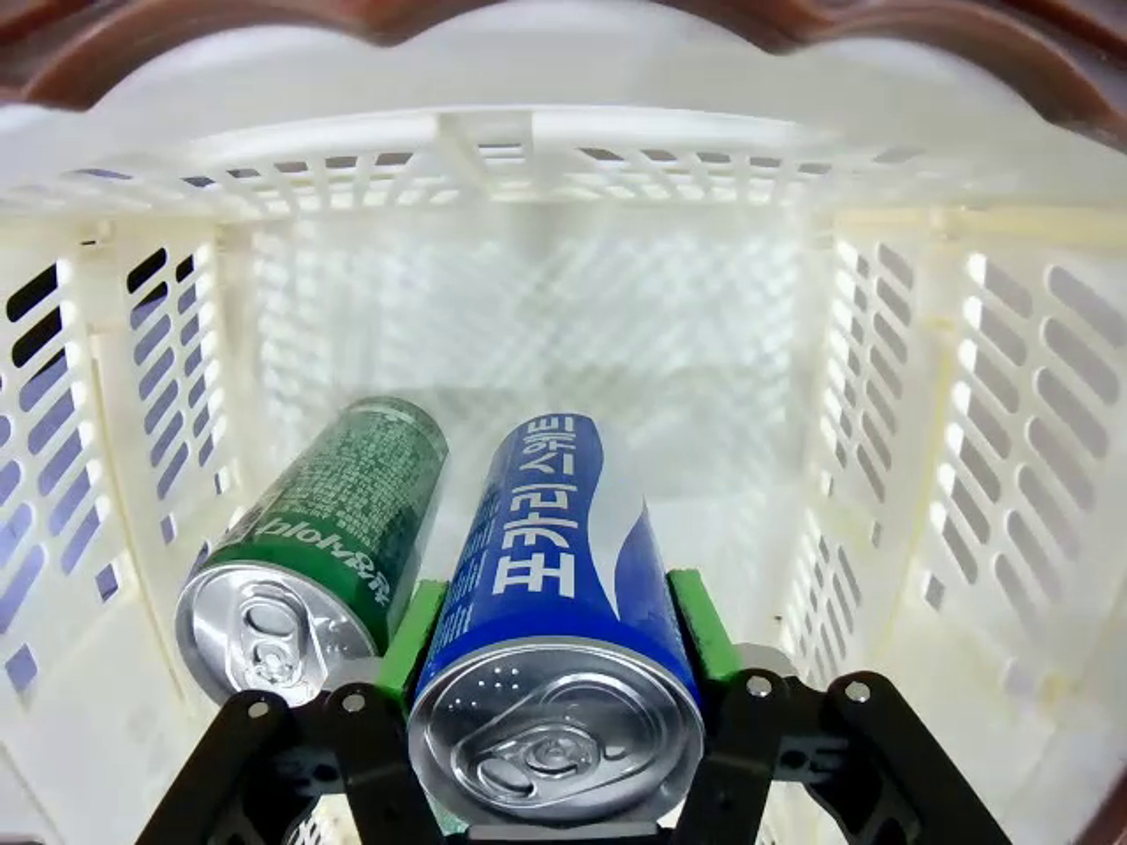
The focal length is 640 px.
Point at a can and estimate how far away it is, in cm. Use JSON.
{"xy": [557, 708], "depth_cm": 10.0}
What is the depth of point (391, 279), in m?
0.228
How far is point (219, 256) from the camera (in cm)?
21.3
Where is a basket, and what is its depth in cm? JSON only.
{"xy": [828, 277], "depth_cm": 22.8}
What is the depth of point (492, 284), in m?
0.230
